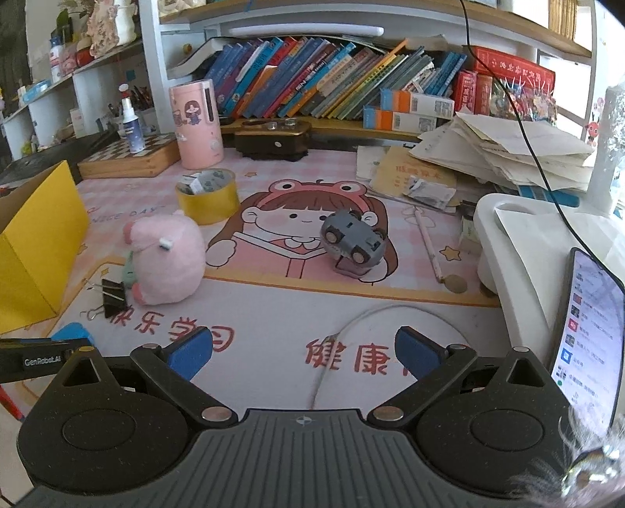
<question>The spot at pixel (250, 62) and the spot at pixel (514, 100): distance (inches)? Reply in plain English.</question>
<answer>Estimated: 22.1 in.</answer>
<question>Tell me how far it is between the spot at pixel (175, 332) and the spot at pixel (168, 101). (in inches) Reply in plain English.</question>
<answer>My estimate is 22.2 in.</answer>
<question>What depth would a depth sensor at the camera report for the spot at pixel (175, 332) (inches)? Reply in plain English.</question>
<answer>Approximately 9.2 in.</answer>
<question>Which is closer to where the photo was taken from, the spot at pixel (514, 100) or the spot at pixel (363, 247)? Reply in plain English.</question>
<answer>The closer one is the spot at pixel (363, 247).</answer>
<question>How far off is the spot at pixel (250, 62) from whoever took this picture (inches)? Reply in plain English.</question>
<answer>Estimated at 20.8 in.</answer>
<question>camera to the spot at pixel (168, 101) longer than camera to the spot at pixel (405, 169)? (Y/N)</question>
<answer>Y.</answer>
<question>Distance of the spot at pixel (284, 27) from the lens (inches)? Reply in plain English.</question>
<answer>Approximately 17.4 in.</answer>
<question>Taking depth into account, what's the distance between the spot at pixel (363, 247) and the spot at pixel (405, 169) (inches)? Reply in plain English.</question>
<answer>About 10.0 in apart.</answer>
